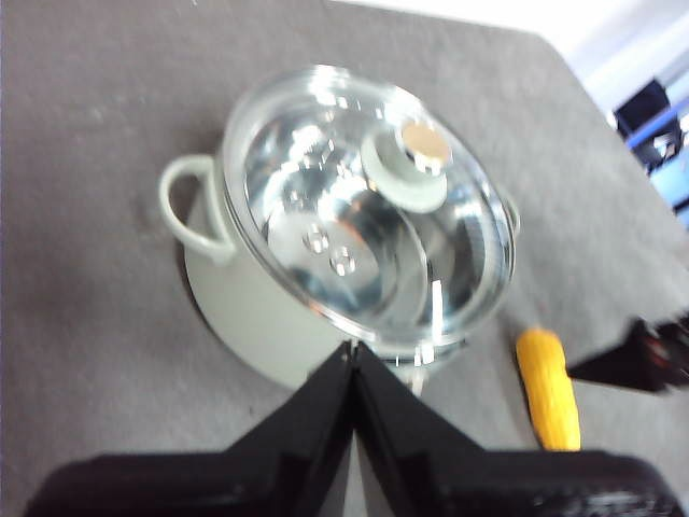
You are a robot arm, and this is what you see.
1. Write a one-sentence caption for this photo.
A pale pot with a clear lid stands on a grey surface near a yellow corn cob, with black gripper fingers in the foreground.
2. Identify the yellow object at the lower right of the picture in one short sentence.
It looks like a corn cob.
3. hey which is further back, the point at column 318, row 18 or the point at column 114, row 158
The point at column 318, row 18.
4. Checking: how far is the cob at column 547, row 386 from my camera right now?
48.7 cm.
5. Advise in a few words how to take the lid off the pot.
Grip the top knob and lift straight up.
